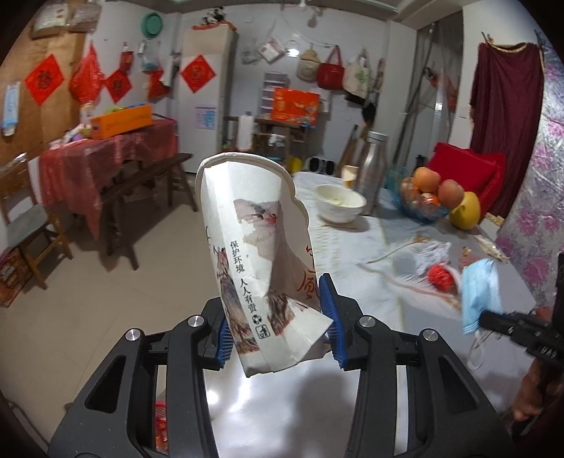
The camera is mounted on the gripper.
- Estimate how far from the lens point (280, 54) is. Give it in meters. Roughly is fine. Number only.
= 1.78
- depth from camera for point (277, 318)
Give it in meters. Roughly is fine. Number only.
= 0.07
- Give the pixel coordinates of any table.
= (352, 246)
